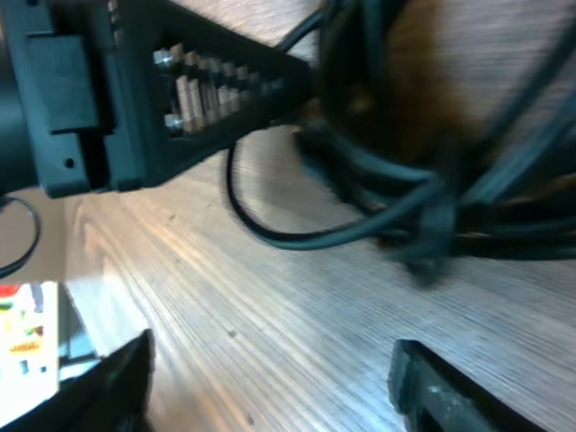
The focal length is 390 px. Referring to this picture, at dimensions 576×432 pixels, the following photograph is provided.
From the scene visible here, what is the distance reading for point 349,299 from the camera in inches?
6.77

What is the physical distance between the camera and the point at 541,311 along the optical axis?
11.3 centimetres

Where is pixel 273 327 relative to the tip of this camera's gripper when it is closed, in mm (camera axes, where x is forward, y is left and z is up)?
(124, 6, -28)

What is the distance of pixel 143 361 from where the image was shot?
0.282 ft

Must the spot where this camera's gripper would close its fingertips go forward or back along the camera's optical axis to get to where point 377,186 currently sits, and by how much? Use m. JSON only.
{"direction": "forward", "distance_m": 0.041}

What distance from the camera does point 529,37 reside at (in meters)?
0.113

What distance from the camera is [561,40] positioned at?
0.107m

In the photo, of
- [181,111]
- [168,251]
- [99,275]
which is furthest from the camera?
[99,275]

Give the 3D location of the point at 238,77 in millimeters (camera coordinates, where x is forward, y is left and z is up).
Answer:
(144, 19, 52)

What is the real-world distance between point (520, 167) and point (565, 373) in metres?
0.059

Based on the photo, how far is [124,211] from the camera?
43.9cm

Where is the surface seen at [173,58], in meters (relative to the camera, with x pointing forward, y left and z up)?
(0.130, 0.039, 0.053)

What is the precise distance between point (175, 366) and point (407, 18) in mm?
314

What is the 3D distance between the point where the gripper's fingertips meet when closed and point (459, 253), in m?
0.067

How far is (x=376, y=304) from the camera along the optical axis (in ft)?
0.527

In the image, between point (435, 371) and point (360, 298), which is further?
point (360, 298)

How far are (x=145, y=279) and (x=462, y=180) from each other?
13.71 inches

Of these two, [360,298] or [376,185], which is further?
[360,298]

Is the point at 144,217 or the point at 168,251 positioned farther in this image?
the point at 144,217

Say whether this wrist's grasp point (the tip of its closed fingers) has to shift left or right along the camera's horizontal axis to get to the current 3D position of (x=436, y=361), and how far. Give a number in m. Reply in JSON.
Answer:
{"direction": "right", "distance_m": 0.033}

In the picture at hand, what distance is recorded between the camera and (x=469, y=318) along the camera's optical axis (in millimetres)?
130

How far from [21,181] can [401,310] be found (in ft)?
0.489

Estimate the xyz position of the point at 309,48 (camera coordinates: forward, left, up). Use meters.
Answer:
(0.185, -0.010, 0.080)

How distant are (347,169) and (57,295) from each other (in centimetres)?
212.2

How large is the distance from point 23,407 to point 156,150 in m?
2.389

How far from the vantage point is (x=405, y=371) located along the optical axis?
9.3cm

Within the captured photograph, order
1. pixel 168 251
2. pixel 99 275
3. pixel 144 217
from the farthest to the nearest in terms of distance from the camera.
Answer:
1. pixel 99 275
2. pixel 144 217
3. pixel 168 251
